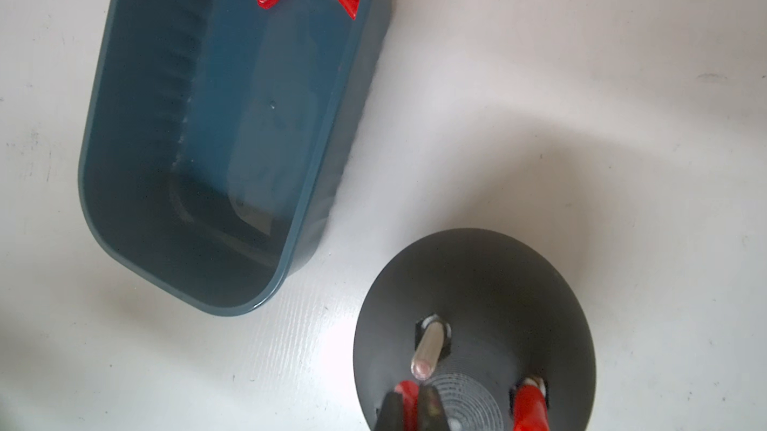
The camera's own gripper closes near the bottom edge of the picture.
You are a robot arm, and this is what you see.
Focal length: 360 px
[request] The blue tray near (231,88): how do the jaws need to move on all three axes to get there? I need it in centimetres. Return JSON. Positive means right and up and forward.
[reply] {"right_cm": -13.9, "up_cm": 3.8, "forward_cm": 23.3}
